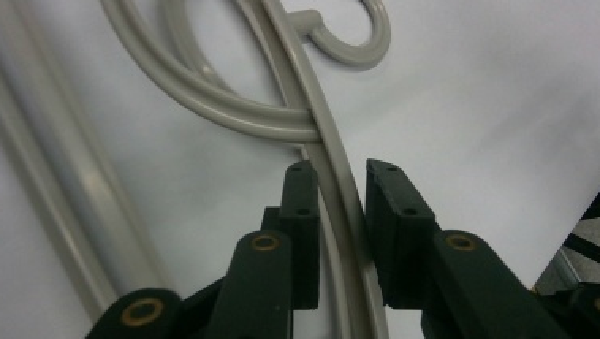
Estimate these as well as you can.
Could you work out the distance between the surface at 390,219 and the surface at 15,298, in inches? Around 5.0 inches.
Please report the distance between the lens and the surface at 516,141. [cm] Around 24.4 centimetres.
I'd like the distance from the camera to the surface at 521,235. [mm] Around 224 millimetres.
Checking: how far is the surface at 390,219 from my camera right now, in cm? Around 7.9 centimetres.
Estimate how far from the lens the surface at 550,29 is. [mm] Around 300 millimetres.
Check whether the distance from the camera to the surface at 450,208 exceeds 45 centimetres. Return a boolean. False
